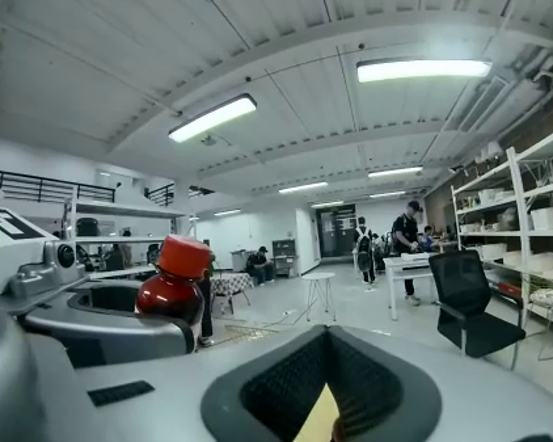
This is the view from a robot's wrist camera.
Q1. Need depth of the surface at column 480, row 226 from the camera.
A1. 2.124 meters.

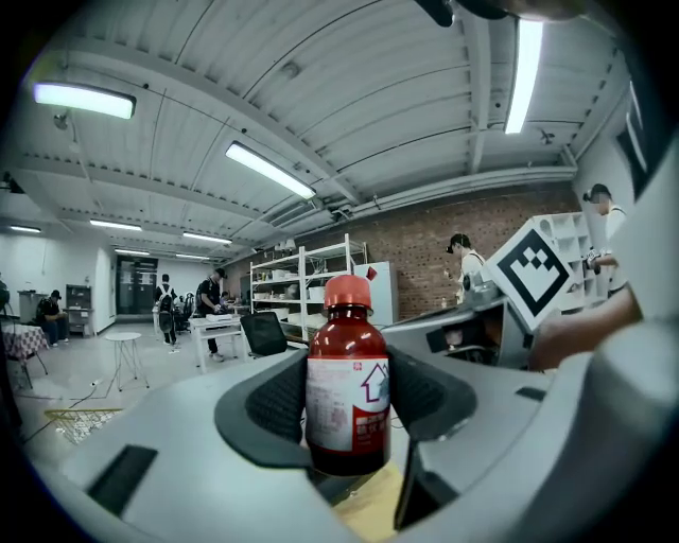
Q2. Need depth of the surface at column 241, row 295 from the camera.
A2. 4.711 meters.

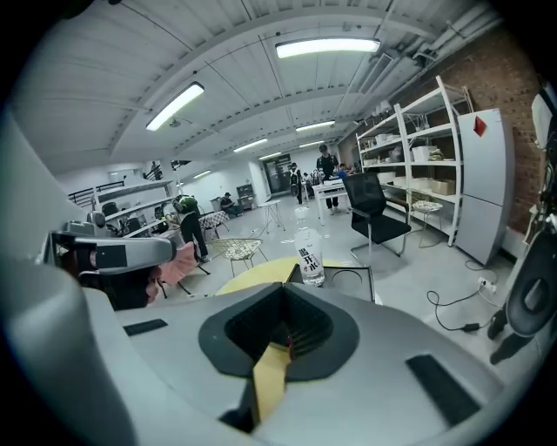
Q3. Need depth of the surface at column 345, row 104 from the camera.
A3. 2.850 meters.

